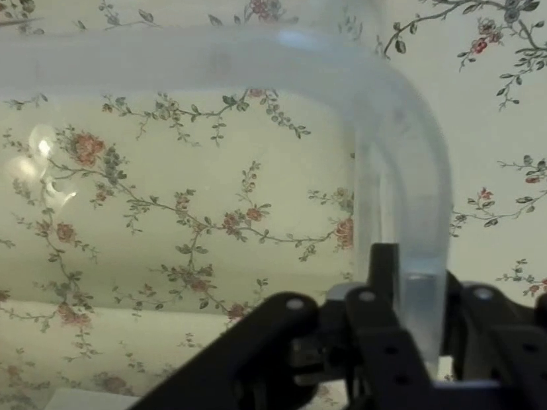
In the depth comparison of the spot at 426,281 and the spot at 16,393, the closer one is the spot at 426,281.
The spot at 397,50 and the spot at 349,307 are 0.268 meters apart.
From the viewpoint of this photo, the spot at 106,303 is 0.565 meters away.
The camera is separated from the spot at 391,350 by 0.094 meters.
